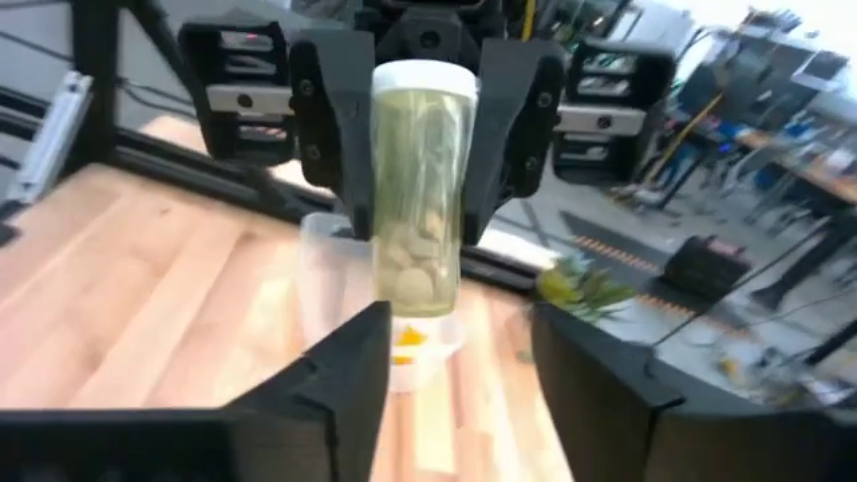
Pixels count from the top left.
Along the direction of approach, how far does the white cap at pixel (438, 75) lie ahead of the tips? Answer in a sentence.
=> The approach-axis offset between the TCP and the white cap at pixel (438, 75) is 16 millimetres.
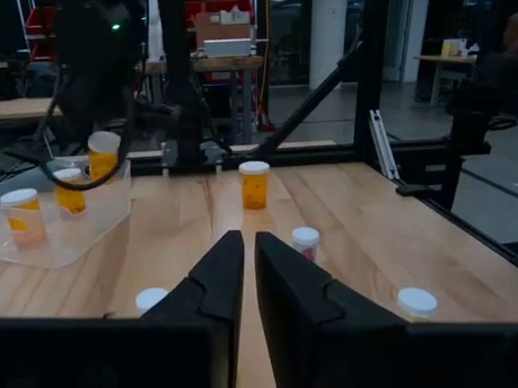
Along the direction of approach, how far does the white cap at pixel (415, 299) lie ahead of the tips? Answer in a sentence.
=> The approach-axis offset between the TCP and the white cap at pixel (415, 299) is 133 millimetres.
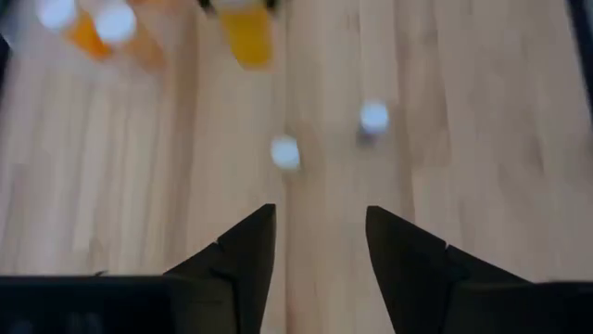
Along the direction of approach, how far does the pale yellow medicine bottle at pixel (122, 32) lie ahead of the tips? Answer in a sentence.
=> The approach-axis offset between the TCP and the pale yellow medicine bottle at pixel (122, 32) is 256 millimetres.
